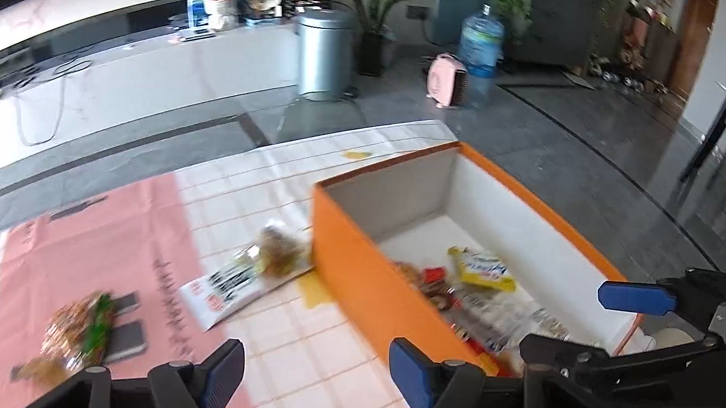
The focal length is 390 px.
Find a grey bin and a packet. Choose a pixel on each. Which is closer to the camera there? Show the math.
Grey bin: pixel (324, 32), depth: about 140.0 cm
Packet: pixel (279, 258), depth: about 39.1 cm
Comparison: 39.1 < 140.0
Answer: packet
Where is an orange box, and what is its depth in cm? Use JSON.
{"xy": [407, 207], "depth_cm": 45.5}
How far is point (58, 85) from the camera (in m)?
1.18
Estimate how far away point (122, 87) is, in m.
1.35
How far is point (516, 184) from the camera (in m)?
0.39
